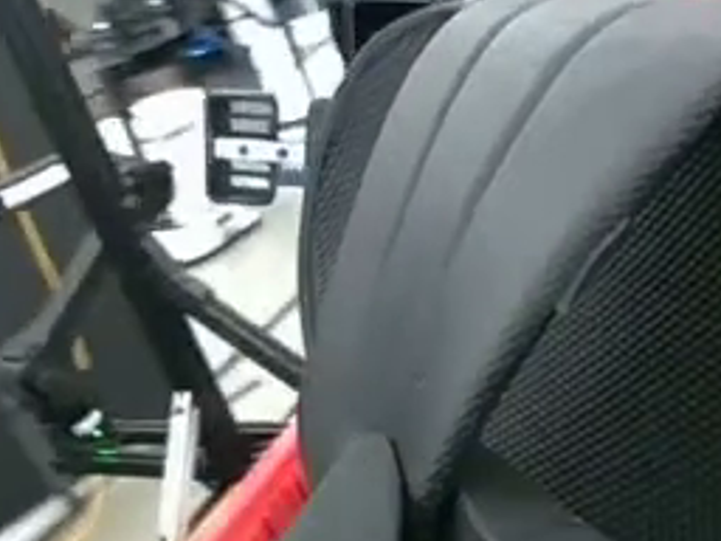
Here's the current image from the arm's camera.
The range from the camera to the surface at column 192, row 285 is 79.7 centimeters.
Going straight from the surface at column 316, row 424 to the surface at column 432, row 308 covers 3.4 centimeters.
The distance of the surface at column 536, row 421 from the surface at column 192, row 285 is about 66.5 centimeters.
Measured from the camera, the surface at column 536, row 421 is 15.6 centimeters away.
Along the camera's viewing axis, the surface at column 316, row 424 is 13.3 centimeters out.
